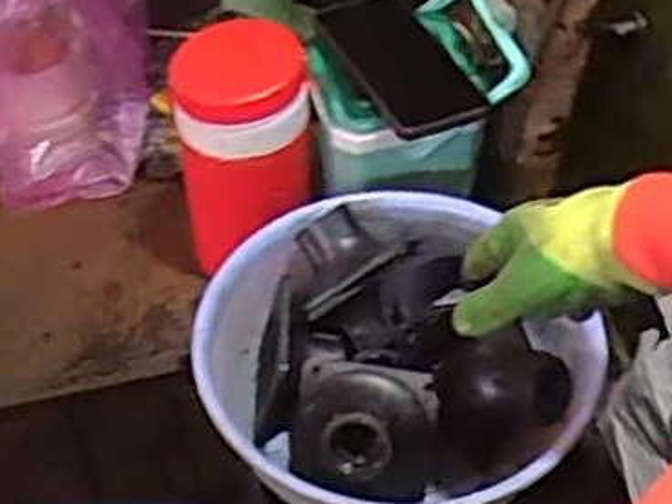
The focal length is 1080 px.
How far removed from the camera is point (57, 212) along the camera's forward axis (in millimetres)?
997

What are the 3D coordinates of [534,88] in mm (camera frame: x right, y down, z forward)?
(151, -125, 871)

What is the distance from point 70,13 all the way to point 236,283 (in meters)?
0.336

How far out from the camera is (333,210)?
2.558ft

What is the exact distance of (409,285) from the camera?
0.777 m

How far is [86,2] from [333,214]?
0.346 m

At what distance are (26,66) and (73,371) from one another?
0.280 m

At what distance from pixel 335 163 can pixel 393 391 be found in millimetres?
228

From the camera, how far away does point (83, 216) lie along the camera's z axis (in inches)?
39.30

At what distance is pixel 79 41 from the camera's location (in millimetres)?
960

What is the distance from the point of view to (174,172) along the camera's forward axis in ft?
3.344

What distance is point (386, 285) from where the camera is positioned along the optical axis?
0.772 meters

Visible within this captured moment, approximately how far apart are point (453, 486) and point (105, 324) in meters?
0.352

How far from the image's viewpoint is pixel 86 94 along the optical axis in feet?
3.275

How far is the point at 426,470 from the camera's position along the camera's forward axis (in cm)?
71.5

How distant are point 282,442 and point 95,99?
1.384ft

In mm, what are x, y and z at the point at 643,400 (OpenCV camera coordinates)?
(301, 149, 1097)

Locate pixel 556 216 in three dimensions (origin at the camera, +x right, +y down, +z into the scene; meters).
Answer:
(0.115, -0.018, 0.591)
